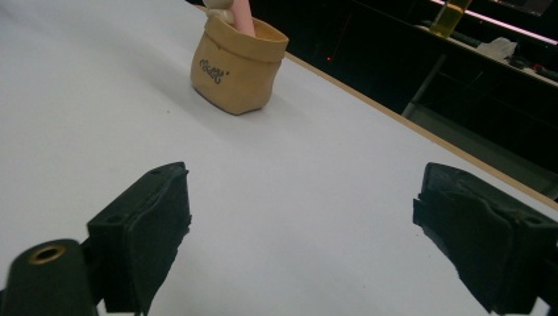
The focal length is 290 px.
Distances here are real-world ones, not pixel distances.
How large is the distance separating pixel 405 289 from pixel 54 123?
25.6 cm

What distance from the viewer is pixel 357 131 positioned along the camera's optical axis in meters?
0.343

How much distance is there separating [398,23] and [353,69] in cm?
72.3

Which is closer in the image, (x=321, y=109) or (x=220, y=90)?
(x=220, y=90)

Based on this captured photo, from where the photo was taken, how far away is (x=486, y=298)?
2.68 inches

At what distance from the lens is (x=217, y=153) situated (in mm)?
224

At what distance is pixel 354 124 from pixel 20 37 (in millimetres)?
359

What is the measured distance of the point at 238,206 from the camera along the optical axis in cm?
18.7

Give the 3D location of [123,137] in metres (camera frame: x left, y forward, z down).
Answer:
(0.112, 0.205, -0.015)

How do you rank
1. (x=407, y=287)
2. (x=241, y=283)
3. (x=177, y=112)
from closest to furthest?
(x=241, y=283) → (x=407, y=287) → (x=177, y=112)

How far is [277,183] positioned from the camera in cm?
21.8

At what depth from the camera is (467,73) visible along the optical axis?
4.690ft

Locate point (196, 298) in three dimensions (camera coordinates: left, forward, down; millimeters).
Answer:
(38, 133, 66)

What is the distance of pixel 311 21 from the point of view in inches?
61.42

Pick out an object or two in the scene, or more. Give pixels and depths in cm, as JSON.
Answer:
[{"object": "small tan sack-shaped pot", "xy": [238, 67], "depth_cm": 25.3}]

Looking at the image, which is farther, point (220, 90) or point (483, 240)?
point (220, 90)

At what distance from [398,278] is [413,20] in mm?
1499

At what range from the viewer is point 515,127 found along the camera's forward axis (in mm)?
1413
